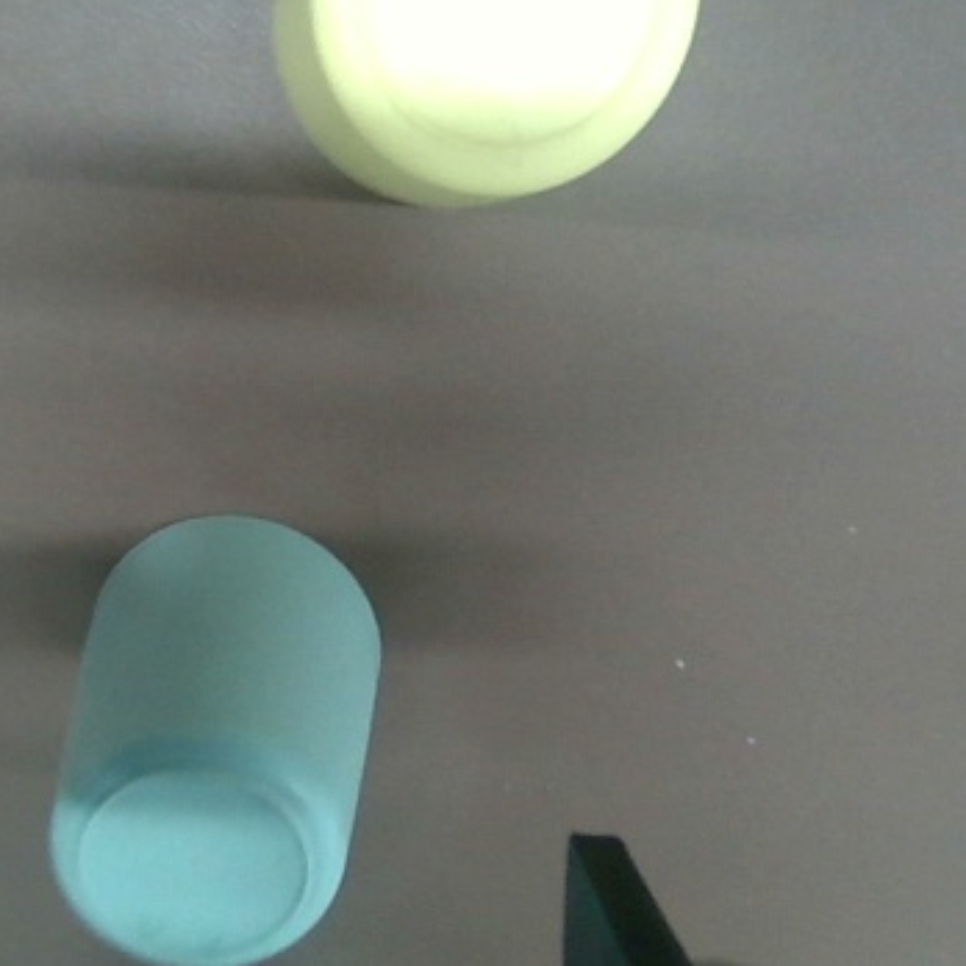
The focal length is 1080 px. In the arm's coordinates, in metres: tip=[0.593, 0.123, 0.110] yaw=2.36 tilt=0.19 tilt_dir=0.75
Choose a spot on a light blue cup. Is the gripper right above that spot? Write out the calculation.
Light blue cup: at (217, 742)
Spot straight below the gripper: (272, 727)
Offset right in the picture ≈ -0.009 m
Offset up in the picture ≈ 0.001 m
Picture right, in the arm's axes = (cos(yaw), sin(yaw)) = (cos(2.36), sin(2.36)) = (-0.710, 0.704)
Picture up, in the arm's axes = (-sin(yaw), cos(yaw)) = (-0.704, -0.710)
Move = offset right · picture right + offset up · picture up = -0.009 · (-0.710, 0.704) + 0.001 · (-0.704, -0.710) = (0.006, -0.007) m
Goal = tip + move = (0.593, 0.123) + (0.006, -0.007) = (0.599, 0.116) m
Distance to move = √(0.006² + (-0.007)²) = 0.009 m
Lined up (within 0.02 m)? 0.009 < 0.02, so yes
